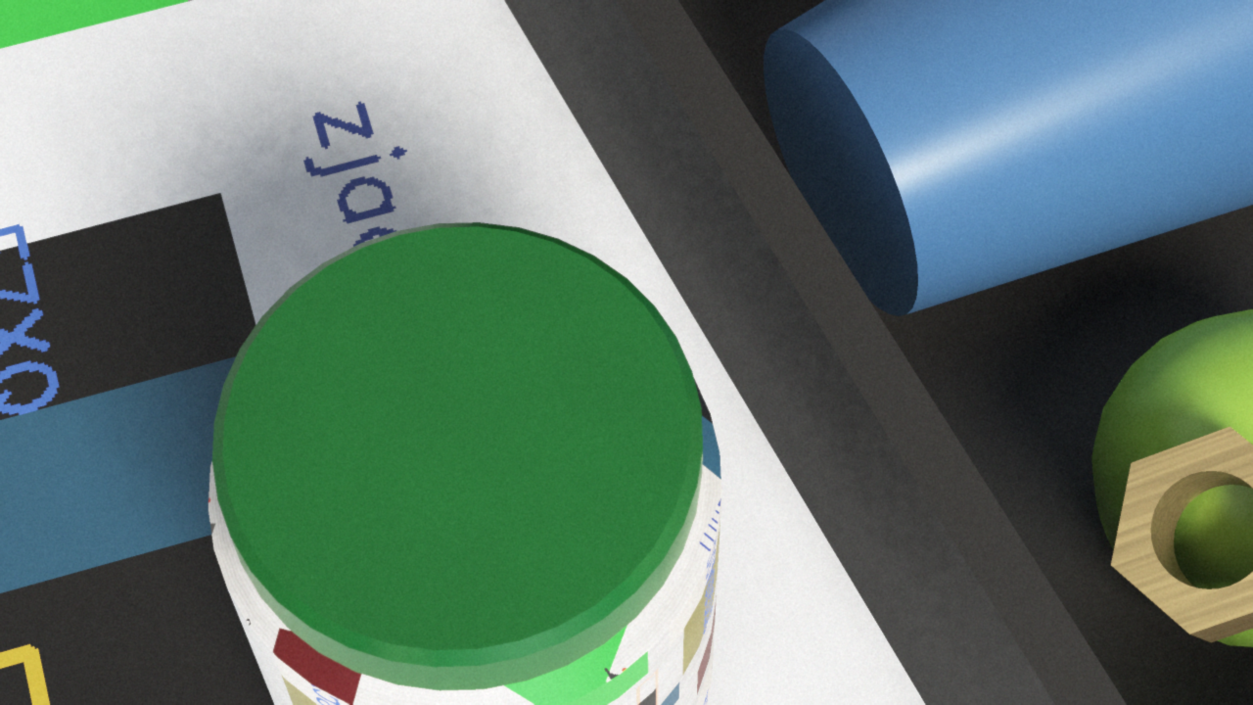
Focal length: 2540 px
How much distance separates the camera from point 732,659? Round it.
51 centimeters
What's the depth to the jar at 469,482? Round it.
40 centimeters
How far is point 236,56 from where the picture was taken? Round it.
58 centimeters
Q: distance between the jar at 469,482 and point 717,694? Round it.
12 centimeters
